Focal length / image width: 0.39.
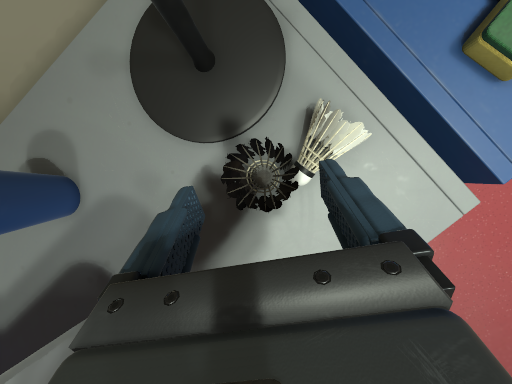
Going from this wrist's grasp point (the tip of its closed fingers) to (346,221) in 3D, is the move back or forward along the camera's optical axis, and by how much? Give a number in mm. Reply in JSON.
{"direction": "back", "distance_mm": 60}

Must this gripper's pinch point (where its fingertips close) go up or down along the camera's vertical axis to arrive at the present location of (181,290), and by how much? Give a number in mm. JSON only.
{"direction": "down", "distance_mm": 30}

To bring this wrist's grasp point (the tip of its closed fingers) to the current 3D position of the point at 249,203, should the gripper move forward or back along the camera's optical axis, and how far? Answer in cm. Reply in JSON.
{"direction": "forward", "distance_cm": 4.7}

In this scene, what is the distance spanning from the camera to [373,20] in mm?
250

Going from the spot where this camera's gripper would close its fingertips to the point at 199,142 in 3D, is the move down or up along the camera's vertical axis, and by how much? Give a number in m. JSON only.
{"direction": "up", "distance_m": 0.062}

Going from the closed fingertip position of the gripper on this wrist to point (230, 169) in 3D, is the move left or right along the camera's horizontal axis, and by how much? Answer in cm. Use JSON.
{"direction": "left", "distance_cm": 2.5}

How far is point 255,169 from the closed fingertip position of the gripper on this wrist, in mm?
94

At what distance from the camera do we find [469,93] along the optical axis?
9.70 inches

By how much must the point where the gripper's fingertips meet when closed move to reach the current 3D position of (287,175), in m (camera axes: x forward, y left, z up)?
(0.049, -0.028, 0.014)

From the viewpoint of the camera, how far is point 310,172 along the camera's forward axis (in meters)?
0.242

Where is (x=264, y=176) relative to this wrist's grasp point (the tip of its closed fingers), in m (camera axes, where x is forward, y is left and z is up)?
(0.096, -0.009, 0.017)

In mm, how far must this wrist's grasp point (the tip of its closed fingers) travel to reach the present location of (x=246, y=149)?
56

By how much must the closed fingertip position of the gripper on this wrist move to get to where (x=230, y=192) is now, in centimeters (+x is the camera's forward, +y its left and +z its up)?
(3.9, 2.4, -0.2)

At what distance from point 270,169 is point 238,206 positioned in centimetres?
7.6

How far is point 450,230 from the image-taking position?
1.067 metres

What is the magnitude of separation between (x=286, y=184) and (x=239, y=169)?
0.049 metres

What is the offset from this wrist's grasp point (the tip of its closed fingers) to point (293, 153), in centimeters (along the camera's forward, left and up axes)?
(11.6, -4.6, 4.7)

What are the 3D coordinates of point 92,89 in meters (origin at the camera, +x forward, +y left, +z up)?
(0.288, 0.219, 0.137)

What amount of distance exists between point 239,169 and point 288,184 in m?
0.051

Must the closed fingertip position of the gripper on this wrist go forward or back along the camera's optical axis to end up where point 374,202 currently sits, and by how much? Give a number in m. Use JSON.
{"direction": "back", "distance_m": 0.060}
